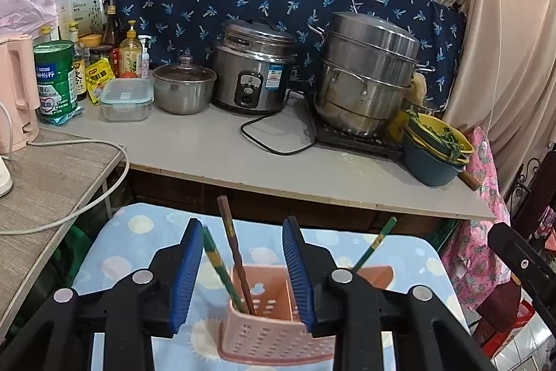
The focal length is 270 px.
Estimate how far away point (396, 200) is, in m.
0.575
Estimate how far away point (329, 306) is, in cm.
6.7
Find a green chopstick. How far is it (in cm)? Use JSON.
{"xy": [390, 224], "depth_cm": 25.1}
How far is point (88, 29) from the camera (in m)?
0.826
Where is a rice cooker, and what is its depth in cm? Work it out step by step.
Position in the image: (254, 61)
Edges: (214, 62), (290, 71)
Span in the image = √((290 − 214)² + (71 − 62)²) = 77 px
Actual span ≈ 22.7 cm
Depth = focal length × actual span / span in the image = 270 × 22.7 / 77 = 79.6 cm
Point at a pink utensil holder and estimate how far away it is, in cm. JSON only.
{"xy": [274, 337], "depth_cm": 22.8}
